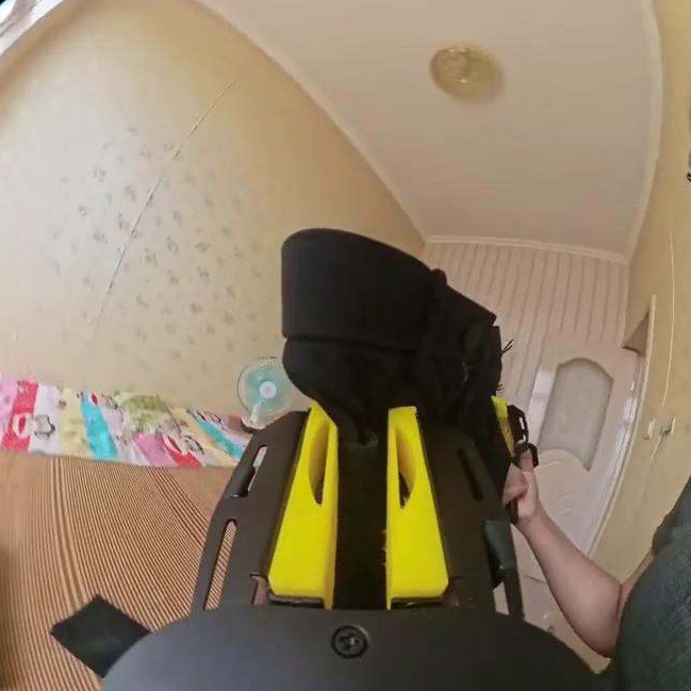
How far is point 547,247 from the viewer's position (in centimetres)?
268.9

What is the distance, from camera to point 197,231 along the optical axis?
1674 mm

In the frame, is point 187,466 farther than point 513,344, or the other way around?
point 513,344

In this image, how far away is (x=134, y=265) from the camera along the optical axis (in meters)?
1.441

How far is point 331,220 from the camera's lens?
2.425 meters

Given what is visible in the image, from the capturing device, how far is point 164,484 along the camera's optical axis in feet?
2.828

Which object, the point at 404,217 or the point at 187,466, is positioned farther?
the point at 404,217

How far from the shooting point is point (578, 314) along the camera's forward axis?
7.597 feet

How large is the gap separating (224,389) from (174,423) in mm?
577

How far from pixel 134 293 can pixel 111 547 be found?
1.396 meters

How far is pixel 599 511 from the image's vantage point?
164.1 cm

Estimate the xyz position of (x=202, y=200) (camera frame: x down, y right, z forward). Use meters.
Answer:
(-0.913, -0.861, 1.654)

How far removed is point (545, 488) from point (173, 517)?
2634 mm

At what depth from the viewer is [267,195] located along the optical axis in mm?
1960

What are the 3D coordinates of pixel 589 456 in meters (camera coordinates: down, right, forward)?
(0.818, 2.034, 1.860)

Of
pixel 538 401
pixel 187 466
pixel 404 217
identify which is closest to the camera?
pixel 187 466

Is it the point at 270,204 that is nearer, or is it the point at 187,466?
the point at 187,466

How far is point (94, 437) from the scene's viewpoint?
0.932 metres

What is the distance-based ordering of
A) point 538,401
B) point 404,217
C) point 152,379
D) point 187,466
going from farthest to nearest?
point 404,217 > point 538,401 > point 152,379 > point 187,466

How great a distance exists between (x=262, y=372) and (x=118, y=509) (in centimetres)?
130.1

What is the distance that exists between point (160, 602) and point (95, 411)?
3.640 ft

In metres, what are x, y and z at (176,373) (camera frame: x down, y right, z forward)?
(0.131, -1.050, 1.706)

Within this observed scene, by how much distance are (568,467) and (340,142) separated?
331.7cm
